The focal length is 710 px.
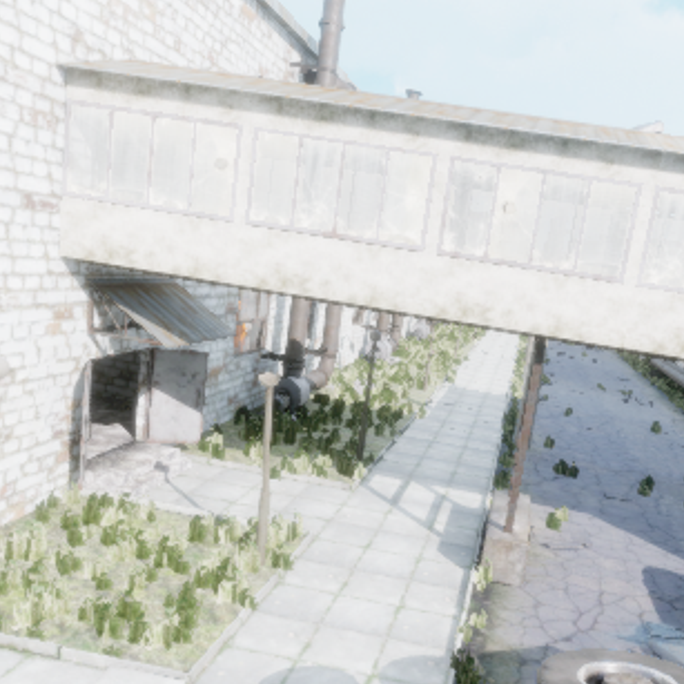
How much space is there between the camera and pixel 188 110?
12.4m

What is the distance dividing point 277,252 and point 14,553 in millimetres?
6157

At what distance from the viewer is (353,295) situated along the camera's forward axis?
1196cm

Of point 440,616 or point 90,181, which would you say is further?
point 90,181

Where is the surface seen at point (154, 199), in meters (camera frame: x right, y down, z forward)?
(-3.82, -2.95, 16.43)

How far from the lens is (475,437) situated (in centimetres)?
2279

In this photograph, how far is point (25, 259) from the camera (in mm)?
12504

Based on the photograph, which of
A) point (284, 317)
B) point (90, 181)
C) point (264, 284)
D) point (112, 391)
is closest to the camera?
point (264, 284)

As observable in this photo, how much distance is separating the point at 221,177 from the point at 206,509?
858cm

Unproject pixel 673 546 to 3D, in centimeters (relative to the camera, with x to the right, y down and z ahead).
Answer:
(744, 458, 1465)

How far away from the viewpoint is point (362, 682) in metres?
8.85

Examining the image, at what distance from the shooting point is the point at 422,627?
1037cm

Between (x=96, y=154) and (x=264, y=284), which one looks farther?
(x=96, y=154)

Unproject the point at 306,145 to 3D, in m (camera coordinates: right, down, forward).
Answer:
(-0.60, -4.00, 15.55)

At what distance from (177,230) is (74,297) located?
2.56m

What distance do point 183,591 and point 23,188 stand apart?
6.72m

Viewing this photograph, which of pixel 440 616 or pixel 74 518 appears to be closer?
pixel 440 616

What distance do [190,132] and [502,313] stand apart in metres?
8.40

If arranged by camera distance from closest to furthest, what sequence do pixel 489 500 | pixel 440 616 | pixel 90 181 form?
pixel 440 616
pixel 90 181
pixel 489 500

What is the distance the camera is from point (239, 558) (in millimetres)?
11781

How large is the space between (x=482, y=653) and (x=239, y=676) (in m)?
3.40

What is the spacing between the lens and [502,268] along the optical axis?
1127 cm

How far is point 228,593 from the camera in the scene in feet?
35.1
